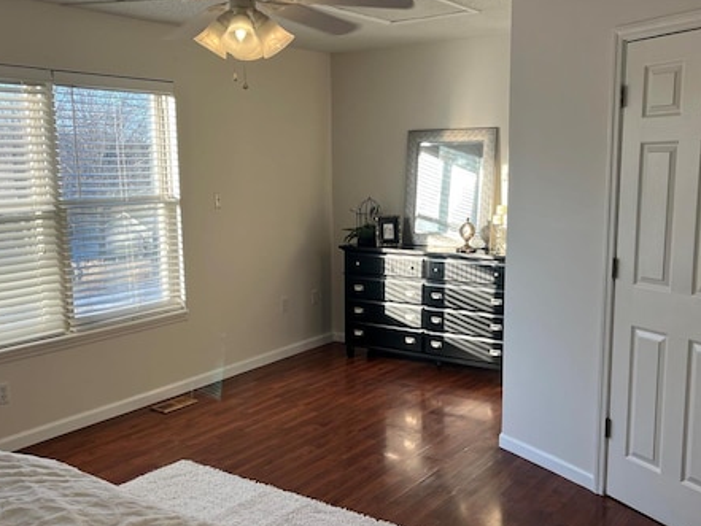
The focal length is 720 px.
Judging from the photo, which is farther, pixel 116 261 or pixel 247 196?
pixel 247 196

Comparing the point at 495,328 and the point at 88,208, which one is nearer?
the point at 88,208

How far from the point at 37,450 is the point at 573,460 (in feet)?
9.31

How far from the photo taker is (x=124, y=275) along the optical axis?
14.7 ft

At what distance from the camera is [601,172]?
321cm

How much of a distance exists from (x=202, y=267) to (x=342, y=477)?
2.06 metres

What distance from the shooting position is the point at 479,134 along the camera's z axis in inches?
211

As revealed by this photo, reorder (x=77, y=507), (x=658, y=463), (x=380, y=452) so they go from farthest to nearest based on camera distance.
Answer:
(x=380, y=452) > (x=658, y=463) > (x=77, y=507)

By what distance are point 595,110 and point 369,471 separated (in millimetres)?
2025

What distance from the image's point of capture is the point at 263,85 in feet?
17.7

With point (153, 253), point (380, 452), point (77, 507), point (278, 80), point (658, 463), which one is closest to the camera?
point (77, 507)

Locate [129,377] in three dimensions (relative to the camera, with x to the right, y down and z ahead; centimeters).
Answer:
(-141, 73, 452)

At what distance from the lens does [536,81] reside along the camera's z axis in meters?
3.49

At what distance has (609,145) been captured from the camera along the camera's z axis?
3160mm

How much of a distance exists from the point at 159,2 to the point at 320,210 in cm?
253

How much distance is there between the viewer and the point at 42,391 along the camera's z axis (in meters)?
4.02

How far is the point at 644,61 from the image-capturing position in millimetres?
2994

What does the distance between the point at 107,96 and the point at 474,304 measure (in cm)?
280

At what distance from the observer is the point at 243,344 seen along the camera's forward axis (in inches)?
213

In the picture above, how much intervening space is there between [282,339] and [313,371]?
522mm

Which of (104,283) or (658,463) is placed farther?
(104,283)

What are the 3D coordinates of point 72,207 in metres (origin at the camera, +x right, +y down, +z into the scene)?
(-1.62, -0.32, 4.14)

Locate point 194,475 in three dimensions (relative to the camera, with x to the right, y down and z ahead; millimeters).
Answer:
(-776, 1060, 3524)
